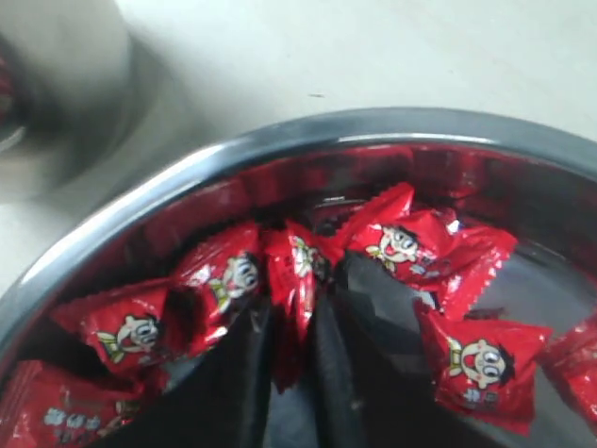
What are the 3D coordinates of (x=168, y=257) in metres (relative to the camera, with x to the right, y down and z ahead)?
(-0.036, 0.009, 0.129)

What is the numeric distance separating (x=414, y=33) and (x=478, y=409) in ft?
0.358

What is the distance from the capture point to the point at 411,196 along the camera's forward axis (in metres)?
0.127

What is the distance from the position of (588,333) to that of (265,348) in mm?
98

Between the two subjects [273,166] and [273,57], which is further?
[273,57]

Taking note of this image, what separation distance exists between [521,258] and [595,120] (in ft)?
0.156

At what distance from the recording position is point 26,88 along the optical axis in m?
0.090

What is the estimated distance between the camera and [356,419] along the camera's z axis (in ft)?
0.222

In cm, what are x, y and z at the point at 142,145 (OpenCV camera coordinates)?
(-4.8, -2.4, 14.4)

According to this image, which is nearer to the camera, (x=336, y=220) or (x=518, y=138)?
(x=518, y=138)

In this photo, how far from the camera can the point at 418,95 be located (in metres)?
0.141

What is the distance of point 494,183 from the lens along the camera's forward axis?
0.391 ft

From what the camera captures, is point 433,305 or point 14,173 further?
point 433,305

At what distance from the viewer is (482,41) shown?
0.463ft

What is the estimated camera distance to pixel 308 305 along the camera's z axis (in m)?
0.106

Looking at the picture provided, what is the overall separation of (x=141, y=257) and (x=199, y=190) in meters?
0.028

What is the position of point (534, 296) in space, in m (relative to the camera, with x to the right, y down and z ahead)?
(0.069, 0.021, 0.138)

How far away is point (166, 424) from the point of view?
2.55 inches

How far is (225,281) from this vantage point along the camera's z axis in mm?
118

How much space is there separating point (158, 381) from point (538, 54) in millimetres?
150

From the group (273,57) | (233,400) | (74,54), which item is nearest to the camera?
(233,400)

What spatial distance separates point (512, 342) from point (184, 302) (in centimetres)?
8.6

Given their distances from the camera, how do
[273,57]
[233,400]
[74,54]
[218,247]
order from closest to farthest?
[233,400] → [74,54] → [218,247] → [273,57]
